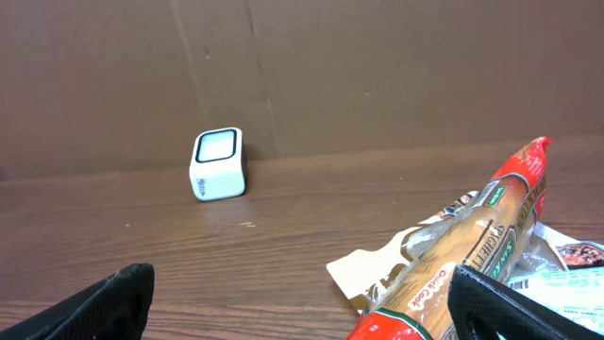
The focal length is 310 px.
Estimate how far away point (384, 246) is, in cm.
34.4
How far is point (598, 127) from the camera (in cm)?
54.5
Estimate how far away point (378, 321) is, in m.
0.205
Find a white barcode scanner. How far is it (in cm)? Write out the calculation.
Position in the image: (219, 160)
Endpoints: (190, 168), (245, 159)
Size in the image = sqrt((245 - 190)**2 + (168 - 159)**2) = 56 px
Actual size ~ 9.5 cm
Distance from the camera = focal length * actual size / size in the image = 310 * 9.5 / 56 = 52.6 cm
